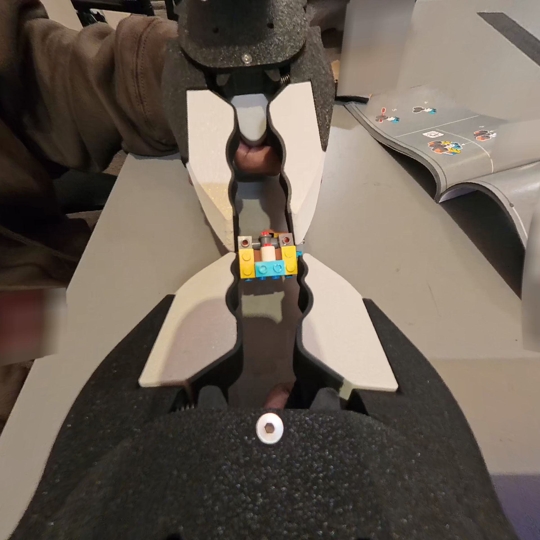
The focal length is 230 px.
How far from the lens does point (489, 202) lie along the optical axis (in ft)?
0.714

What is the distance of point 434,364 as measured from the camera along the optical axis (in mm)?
154

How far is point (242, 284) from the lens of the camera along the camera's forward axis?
0.184 m

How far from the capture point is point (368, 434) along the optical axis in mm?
49

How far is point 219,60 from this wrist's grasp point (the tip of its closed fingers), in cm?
11.3

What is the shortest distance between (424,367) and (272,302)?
0.385 feet

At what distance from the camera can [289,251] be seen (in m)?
0.126

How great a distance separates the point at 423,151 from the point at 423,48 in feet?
0.998

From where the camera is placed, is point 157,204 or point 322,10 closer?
point 157,204

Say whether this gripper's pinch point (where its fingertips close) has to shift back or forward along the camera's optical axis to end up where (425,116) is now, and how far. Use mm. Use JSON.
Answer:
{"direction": "forward", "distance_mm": 132}

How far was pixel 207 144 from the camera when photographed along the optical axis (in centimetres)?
12.8

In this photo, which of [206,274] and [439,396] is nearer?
[439,396]

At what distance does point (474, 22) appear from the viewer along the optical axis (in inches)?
16.33

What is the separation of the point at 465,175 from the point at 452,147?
34 mm

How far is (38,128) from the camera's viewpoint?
248 millimetres

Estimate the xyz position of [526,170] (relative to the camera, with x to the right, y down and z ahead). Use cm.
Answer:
(22.0, -8.5, 19.4)

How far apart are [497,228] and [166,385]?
0.921 ft

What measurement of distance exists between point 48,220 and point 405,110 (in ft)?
1.488

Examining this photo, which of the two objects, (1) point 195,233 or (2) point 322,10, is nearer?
(1) point 195,233

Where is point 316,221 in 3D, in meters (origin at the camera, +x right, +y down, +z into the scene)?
(0.043, -0.046, 0.213)

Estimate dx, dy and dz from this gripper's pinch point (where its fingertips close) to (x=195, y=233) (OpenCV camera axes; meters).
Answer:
(-0.068, -0.026, 0.065)

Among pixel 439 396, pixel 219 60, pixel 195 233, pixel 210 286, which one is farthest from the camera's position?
pixel 195 233

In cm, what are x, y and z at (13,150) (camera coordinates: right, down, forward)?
(-24.2, -11.3, 21.3)

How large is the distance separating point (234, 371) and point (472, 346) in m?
0.176

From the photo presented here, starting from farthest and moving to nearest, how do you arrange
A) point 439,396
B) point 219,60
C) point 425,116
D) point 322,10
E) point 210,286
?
point 322,10, point 425,116, point 219,60, point 210,286, point 439,396

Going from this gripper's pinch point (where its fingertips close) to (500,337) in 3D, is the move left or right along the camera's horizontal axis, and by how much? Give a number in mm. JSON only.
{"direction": "right", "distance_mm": 164}

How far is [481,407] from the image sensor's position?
0.141m
